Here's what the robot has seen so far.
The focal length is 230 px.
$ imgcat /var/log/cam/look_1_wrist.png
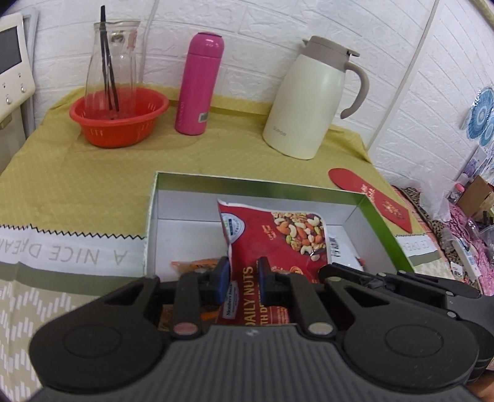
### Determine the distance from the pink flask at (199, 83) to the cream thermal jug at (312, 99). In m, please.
approx. 0.211 m

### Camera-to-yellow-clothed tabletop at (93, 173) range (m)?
approx. 0.267 m

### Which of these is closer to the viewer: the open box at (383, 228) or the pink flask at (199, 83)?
the open box

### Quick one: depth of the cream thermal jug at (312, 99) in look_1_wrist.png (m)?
approx. 0.397 m

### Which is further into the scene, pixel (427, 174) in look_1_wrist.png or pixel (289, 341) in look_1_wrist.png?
pixel (427, 174) in look_1_wrist.png

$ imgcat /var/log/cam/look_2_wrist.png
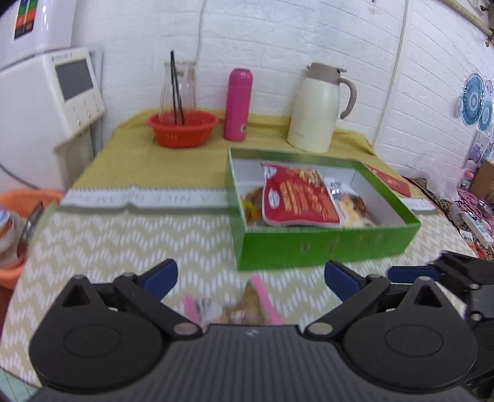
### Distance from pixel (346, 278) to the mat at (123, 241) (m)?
approx. 0.271 m

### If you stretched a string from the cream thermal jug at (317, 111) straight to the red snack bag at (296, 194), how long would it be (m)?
approx. 0.370 m

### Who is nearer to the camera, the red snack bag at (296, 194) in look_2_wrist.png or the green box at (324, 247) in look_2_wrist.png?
the green box

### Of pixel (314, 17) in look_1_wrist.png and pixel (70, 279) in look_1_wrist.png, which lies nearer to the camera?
pixel (70, 279) in look_1_wrist.png

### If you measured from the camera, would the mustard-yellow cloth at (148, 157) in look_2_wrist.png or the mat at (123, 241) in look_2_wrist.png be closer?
the mat

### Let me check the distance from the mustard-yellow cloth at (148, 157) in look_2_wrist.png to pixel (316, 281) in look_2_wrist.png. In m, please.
approx. 0.414 m

